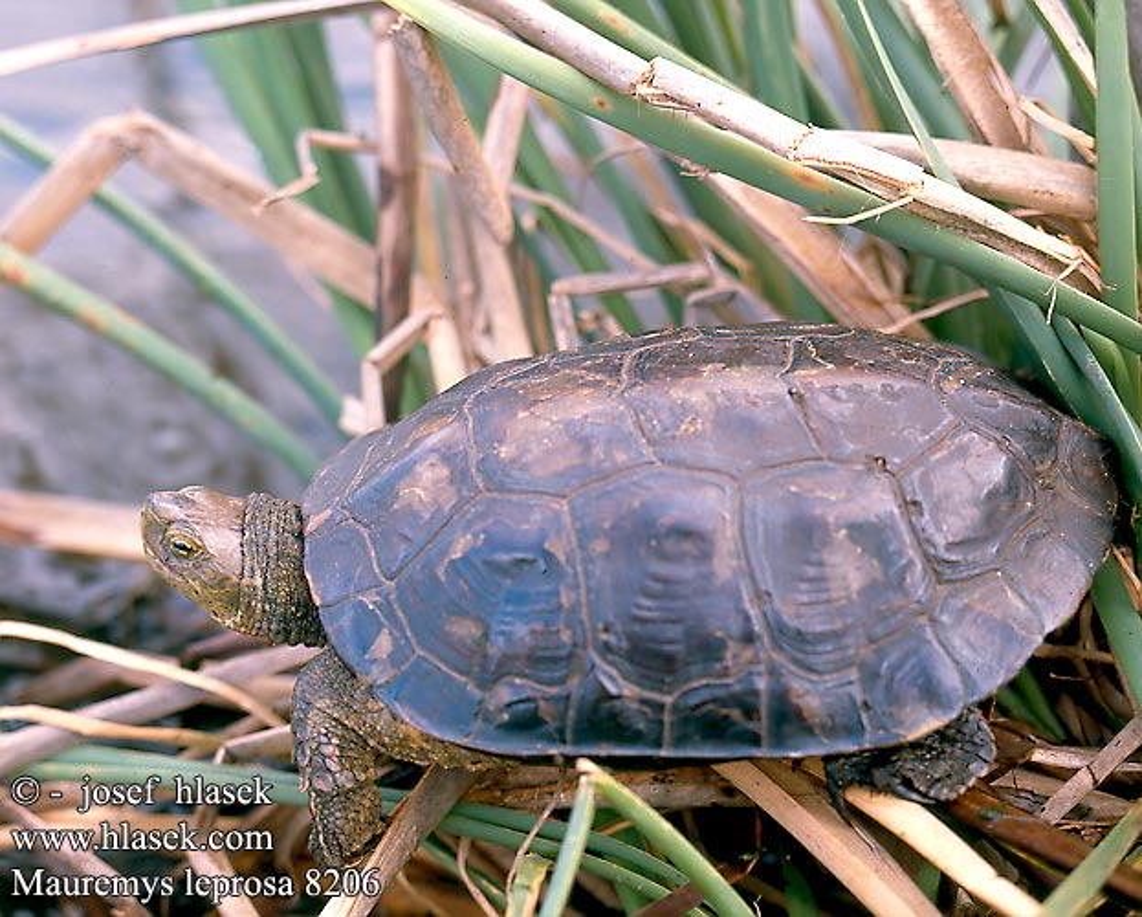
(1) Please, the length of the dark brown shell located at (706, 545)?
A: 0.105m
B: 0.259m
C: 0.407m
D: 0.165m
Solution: D
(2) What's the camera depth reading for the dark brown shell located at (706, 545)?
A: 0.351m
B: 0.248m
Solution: A
